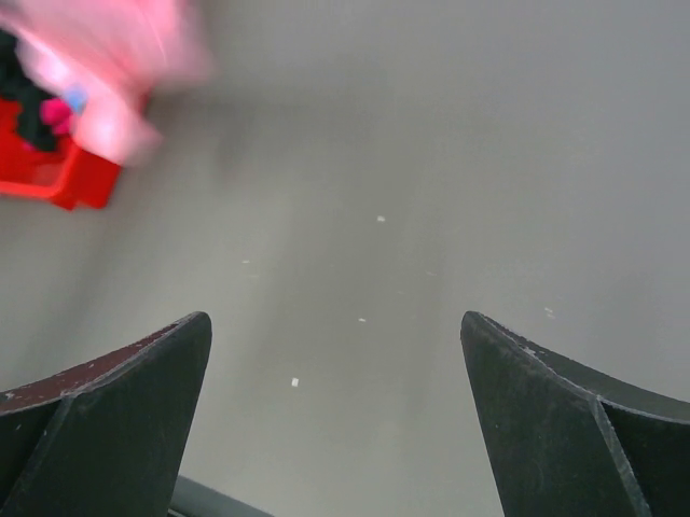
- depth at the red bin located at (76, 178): 48.8 centimeters
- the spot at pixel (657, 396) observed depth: 7.9 centimeters
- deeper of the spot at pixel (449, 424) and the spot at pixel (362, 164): the spot at pixel (362, 164)
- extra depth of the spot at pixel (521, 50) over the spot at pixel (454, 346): 7.3 centimeters
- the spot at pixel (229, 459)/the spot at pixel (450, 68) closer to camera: the spot at pixel (229, 459)
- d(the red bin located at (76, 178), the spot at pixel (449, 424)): 48.6 centimeters
